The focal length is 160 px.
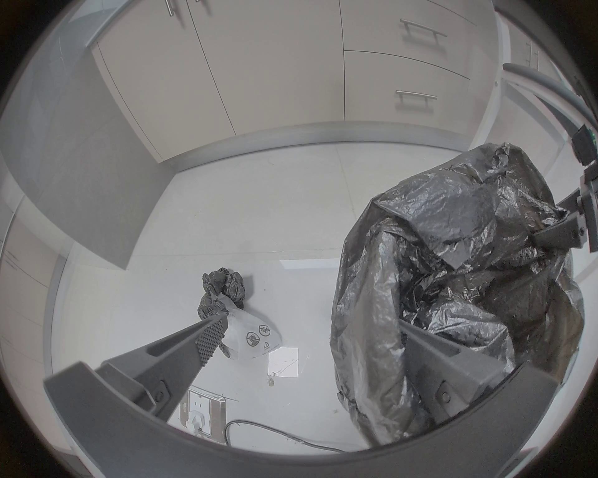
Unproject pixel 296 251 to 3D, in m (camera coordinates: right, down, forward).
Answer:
(-0.006, 0.026, 0.358)

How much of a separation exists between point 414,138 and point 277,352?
33.45 inches

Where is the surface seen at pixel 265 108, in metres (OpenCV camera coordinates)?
(-0.108, -0.413, 0.414)

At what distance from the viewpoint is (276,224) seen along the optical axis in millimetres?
403

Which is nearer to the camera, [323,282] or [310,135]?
[323,282]

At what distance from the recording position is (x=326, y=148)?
55.7 cm

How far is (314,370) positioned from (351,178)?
19.24 inches

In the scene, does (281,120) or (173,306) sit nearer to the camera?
(173,306)

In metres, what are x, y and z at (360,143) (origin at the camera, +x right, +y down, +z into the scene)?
(0.244, -0.383, 0.556)

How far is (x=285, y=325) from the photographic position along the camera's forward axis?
0.922 feet

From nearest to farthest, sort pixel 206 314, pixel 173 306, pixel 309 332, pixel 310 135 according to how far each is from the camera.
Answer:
pixel 206 314 → pixel 309 332 → pixel 173 306 → pixel 310 135

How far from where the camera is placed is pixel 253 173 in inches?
20.89

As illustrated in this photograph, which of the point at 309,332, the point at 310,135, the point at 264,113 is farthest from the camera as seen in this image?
the point at 310,135

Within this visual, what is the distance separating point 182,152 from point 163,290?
21.05 inches

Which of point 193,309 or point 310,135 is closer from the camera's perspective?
point 193,309

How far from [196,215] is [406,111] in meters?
0.778

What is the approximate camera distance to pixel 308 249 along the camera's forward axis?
14.06 inches

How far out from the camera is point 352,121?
1.580 ft

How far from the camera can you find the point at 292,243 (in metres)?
0.369

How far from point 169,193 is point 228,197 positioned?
0.353 meters

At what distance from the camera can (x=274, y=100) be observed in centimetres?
39.2

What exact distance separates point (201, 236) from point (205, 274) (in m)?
0.208

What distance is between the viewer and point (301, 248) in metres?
0.359
